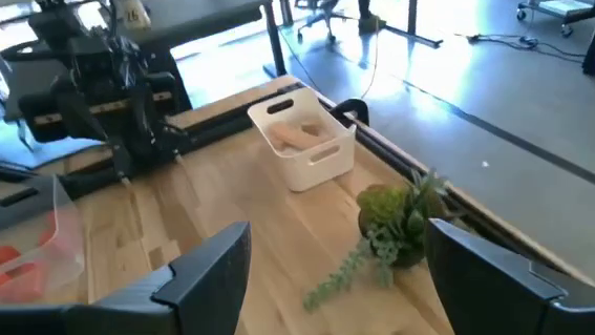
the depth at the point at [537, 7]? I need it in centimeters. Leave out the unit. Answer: 302.7
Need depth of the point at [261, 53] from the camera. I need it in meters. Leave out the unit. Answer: 3.546
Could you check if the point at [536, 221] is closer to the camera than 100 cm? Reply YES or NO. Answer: NO
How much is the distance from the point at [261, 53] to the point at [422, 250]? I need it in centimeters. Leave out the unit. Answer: 345.0
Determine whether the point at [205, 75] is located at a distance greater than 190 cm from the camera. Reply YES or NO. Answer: YES
